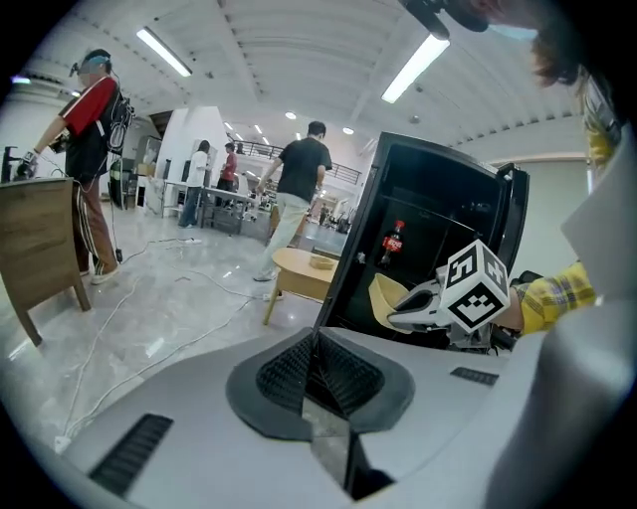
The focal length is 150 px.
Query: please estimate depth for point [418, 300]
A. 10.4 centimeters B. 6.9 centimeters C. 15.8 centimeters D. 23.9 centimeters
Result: D. 23.9 centimeters
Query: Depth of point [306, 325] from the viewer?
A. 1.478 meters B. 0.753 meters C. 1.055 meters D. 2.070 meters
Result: C. 1.055 meters
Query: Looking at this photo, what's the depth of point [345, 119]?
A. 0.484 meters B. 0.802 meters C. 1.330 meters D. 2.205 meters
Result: D. 2.205 meters
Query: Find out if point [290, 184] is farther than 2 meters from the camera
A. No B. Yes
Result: A. No
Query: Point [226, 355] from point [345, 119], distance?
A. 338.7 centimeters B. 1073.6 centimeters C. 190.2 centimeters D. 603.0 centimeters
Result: A. 338.7 centimeters
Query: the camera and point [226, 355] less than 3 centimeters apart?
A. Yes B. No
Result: B. No
